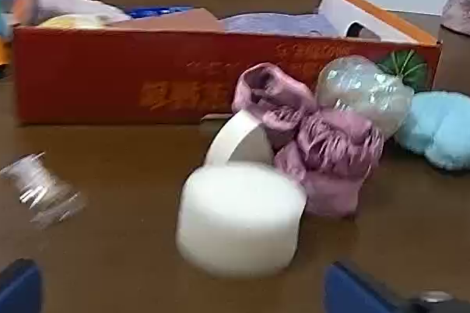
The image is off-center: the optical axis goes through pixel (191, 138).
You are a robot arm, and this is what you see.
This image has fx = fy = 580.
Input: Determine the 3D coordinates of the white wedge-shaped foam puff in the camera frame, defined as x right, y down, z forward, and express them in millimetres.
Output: (29, 8, 336)
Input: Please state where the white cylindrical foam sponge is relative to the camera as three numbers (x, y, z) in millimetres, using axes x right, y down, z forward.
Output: (24, 42, 255)
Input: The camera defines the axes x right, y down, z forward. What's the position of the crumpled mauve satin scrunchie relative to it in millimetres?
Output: (76, 10, 330)
